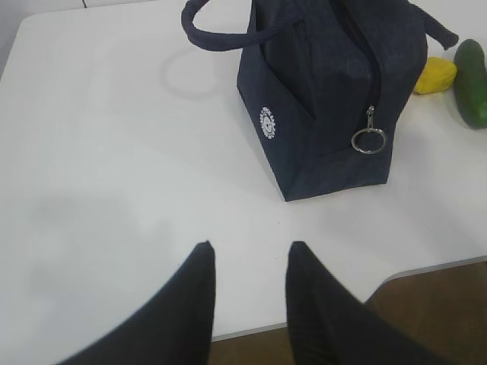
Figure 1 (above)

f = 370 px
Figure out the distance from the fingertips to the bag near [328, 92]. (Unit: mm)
208
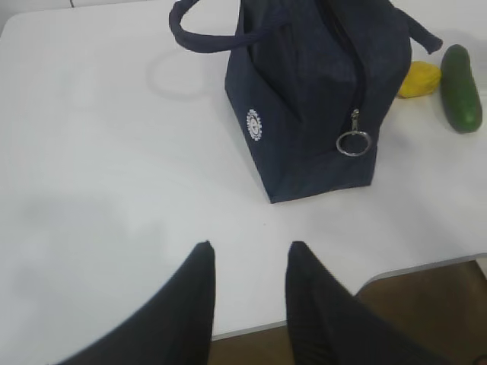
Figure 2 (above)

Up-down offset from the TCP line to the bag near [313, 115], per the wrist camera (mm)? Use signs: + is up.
+4
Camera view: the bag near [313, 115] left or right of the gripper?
right
